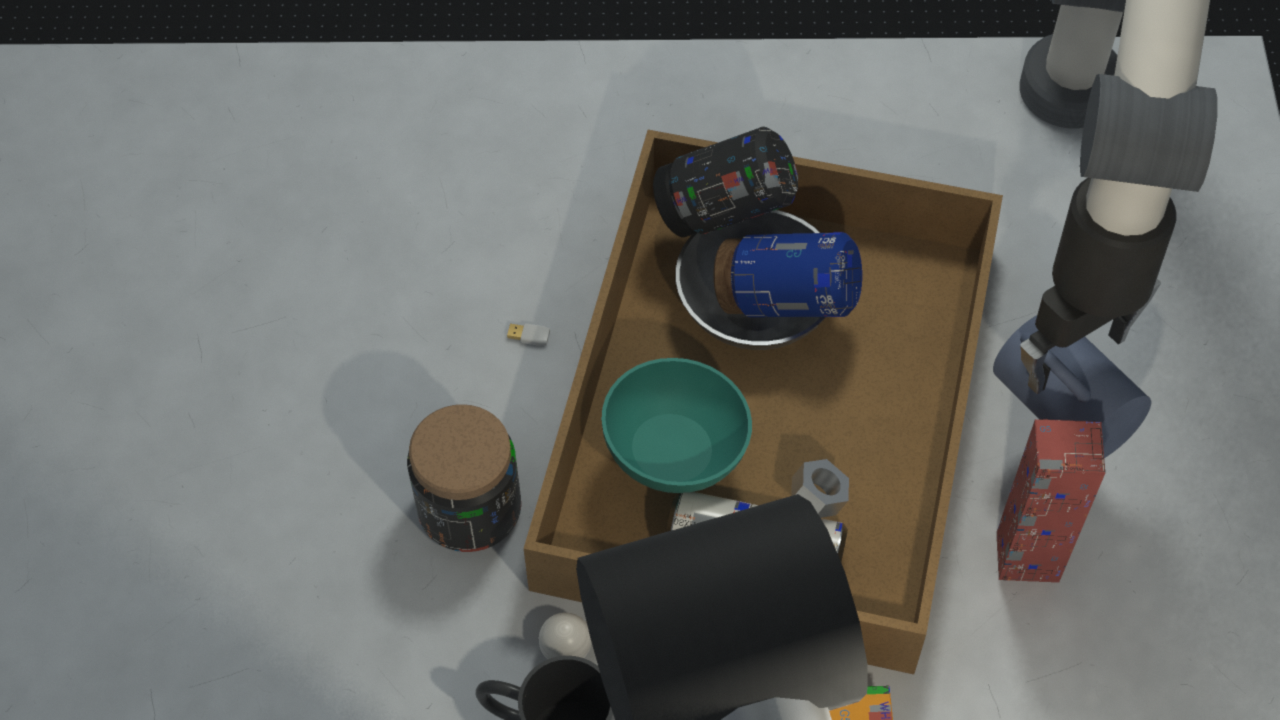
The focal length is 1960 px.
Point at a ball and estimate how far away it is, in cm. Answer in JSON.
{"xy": [564, 636], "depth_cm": 144.9}
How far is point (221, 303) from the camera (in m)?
1.649
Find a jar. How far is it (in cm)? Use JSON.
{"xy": [788, 275], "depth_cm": 153.9}
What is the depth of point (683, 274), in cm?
161.4
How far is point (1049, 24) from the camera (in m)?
2.956
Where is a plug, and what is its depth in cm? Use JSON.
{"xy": [529, 334], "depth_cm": 162.3}
